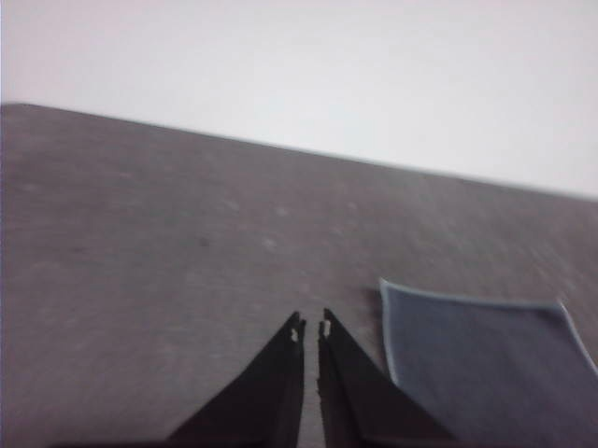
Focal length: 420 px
> Next: the point at (206, 351) or the point at (121, 112), which is closer to the camera?
point at (206, 351)
> What's the 3D distance the point at (448, 323) to the point at (206, 351) (millimeters)? Leave out the unit.
269
> which is deeper the point at (448, 323) or the point at (21, 120)
point at (21, 120)
> what is distance of the point at (298, 370) to the camera
Measure in millimeters. Leave out the unit.
100
